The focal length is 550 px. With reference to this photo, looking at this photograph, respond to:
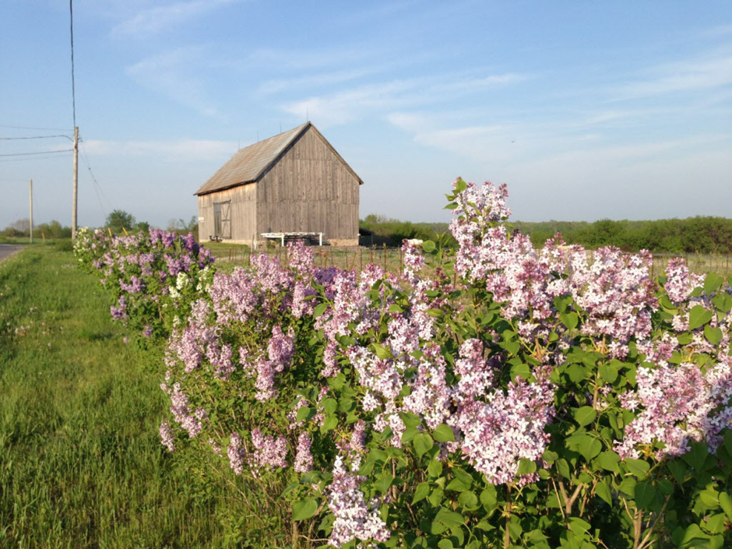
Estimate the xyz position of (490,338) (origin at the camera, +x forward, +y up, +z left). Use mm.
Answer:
(2479, -289, -567)

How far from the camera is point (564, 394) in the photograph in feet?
7.41

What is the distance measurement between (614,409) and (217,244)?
33.8 metres

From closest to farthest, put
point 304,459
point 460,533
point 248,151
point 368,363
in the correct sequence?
point 460,533, point 368,363, point 304,459, point 248,151

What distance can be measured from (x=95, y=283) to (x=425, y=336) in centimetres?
1604

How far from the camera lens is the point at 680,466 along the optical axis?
1.77 metres

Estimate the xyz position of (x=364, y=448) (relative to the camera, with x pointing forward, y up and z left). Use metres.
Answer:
(2.77, -0.88, 0.01)

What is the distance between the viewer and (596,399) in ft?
6.96

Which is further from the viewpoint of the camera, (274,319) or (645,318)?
(274,319)

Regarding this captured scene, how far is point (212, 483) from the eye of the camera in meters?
4.13

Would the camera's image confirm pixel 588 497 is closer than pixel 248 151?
Yes

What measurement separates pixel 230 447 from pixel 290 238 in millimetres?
27039

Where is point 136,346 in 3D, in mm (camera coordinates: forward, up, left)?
(7578, -993, 3179)

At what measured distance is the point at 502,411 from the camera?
1.77 meters

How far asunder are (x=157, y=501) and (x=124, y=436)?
3.87 ft

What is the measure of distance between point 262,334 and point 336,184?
27.8m

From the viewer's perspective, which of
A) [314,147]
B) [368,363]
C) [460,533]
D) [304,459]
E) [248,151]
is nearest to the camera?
[460,533]

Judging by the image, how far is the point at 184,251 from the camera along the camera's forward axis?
7.22 metres

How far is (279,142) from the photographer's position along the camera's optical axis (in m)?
31.6

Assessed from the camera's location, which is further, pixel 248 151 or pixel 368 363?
pixel 248 151

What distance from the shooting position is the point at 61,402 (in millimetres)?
5969

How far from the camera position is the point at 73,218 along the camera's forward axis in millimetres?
38750

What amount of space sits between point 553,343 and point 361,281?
0.97 m
